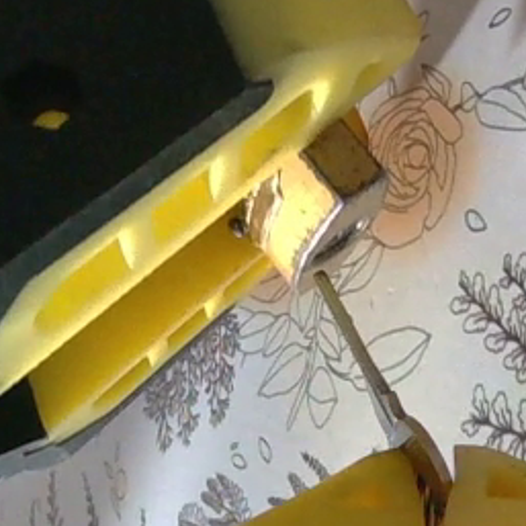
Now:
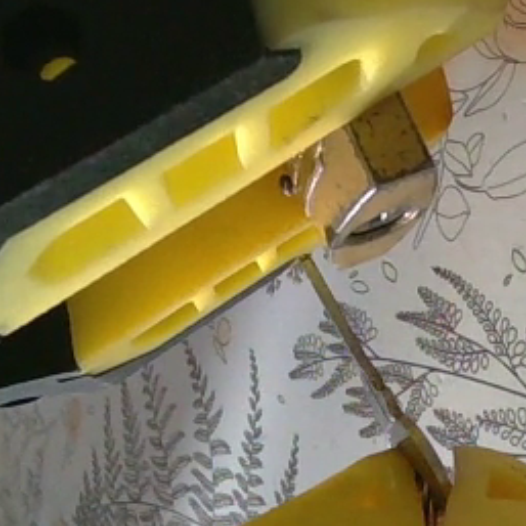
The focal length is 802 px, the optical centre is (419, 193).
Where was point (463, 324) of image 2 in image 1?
hidden
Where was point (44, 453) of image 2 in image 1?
out of view
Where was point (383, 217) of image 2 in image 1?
moved
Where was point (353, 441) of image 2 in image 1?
out of view
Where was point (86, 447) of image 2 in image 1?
out of view
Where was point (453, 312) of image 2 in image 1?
hidden
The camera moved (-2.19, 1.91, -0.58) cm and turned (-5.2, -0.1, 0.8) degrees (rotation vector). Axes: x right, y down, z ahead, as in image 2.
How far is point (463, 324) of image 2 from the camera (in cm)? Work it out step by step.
Match in image 1: hidden, so can't triangulate
Estimated depth ≈ 14.0 cm
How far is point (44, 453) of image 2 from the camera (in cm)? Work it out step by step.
Match in image 1: out of view, so can't triangulate
Estimated depth ≈ 32.2 cm
